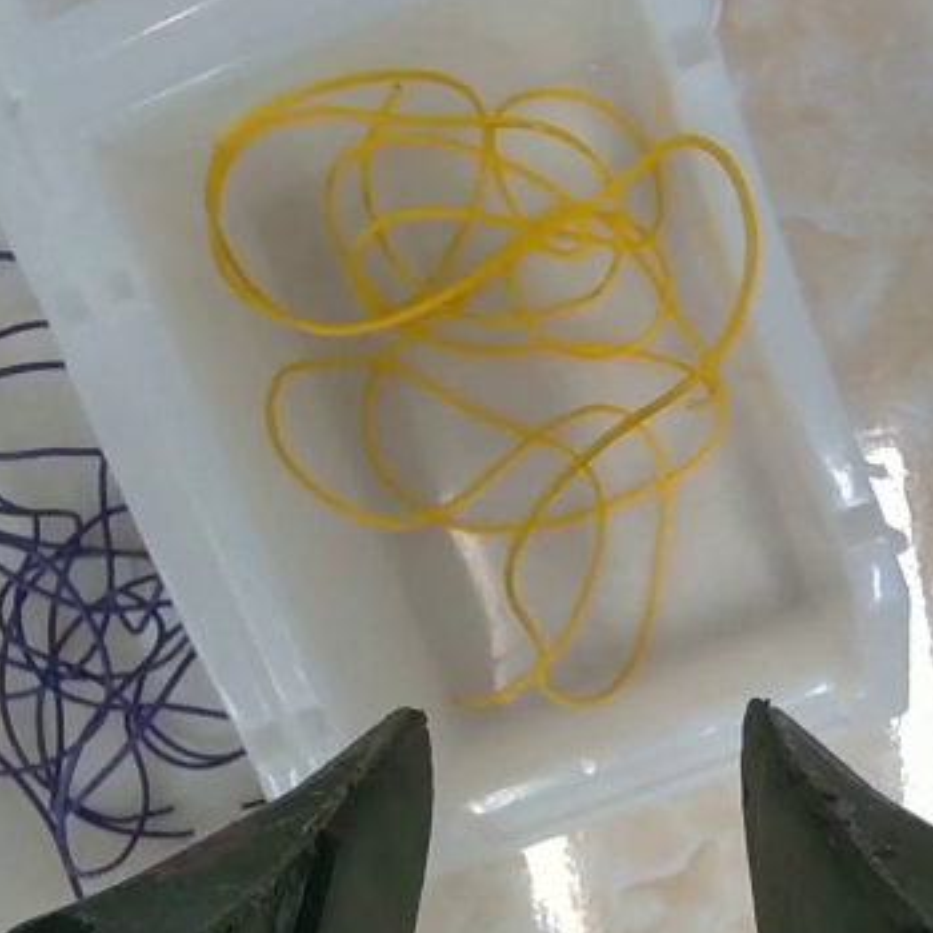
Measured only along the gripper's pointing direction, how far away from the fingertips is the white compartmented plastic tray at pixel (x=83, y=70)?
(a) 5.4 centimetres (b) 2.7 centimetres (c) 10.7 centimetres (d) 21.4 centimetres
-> (c)
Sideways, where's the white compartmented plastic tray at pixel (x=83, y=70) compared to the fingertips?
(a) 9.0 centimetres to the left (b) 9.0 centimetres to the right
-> (a)
